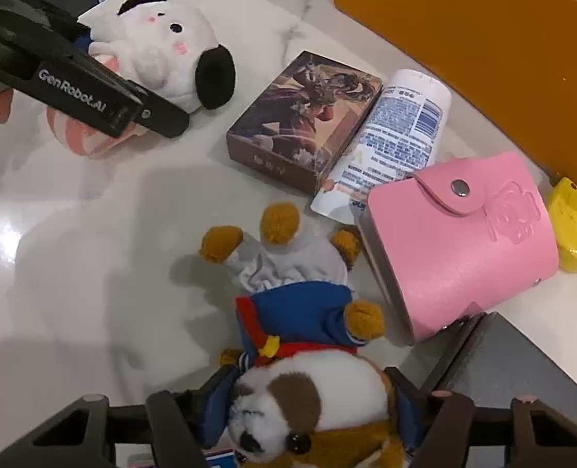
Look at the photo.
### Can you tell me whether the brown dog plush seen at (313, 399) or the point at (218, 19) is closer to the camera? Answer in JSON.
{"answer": "brown dog plush seen at (313, 399)"}

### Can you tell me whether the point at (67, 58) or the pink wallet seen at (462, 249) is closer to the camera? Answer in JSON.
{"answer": "point at (67, 58)"}

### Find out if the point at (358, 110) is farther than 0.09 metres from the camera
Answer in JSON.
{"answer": true}

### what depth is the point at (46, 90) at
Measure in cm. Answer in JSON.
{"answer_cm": 12.2}

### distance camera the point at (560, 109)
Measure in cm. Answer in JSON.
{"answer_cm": 18.4}

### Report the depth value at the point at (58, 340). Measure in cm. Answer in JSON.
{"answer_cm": 17.3}

